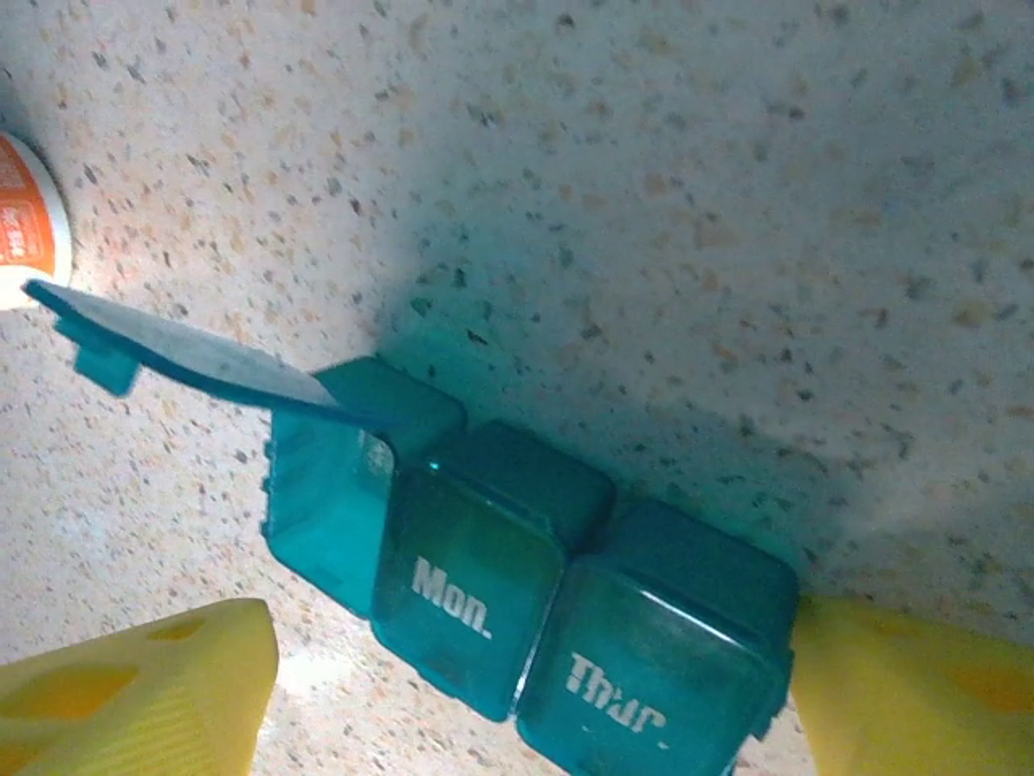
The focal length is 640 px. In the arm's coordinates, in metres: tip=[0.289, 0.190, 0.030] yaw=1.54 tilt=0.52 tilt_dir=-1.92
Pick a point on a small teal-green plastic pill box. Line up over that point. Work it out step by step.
Small teal-green plastic pill box: pixel (517, 598)
Going straight down, the gripper lands at: (528, 629)
Error right in the image: about 0.000 m
Error up in the image: about 0.007 m
Image right, in the arm's axes = (cos(yaw), sin(yaw)) = (cos(1.54), sin(1.54)) = (0.031, 1.000)
Image up, in the arm's axes = (-sin(yaw), cos(yaw)) = (-1.000, 0.031)
Move = error right * image right + error up * image up = 0.000 * (0.031, 1.000) + 0.007 * (-1.000, 0.031) = (-0.007, 0.000) m
Target = tip + move = (0.289, 0.190) + (-0.007, 0.000) = (0.282, 0.190) m
Length of the move = sqrt((-0.007)^2 + 0.000^2) = 0.007 m
Lined up before the move (within 0.02 m)? 0.007 < 0.02, so yes
